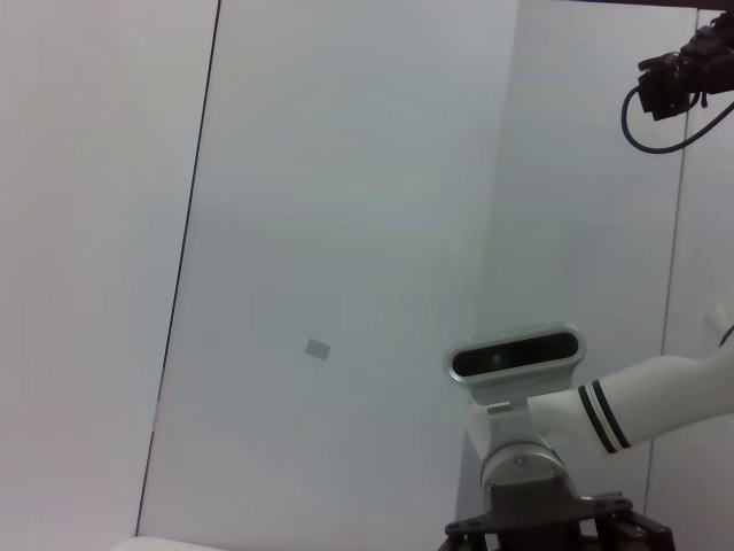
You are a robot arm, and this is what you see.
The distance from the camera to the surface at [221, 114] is 84.5cm.
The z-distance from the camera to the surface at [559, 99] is 98.2cm.
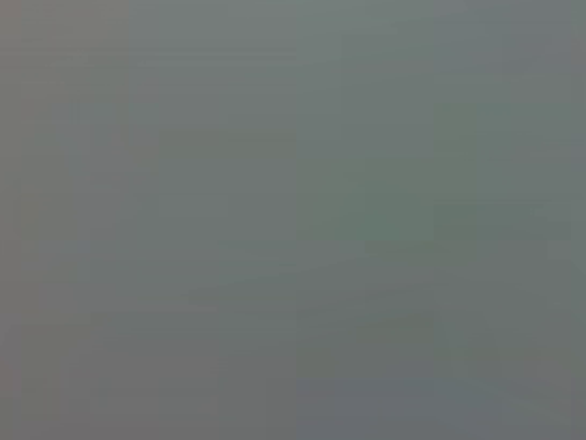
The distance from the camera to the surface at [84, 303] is 40.8cm.
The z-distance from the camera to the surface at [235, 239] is 41.7cm.
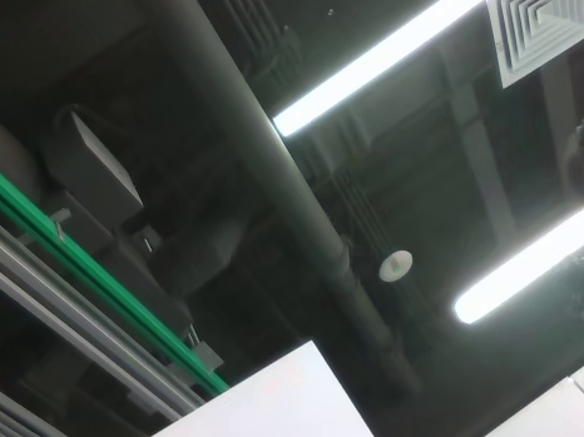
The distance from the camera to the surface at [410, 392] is 323.4cm.
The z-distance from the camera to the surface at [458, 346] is 329.4cm.
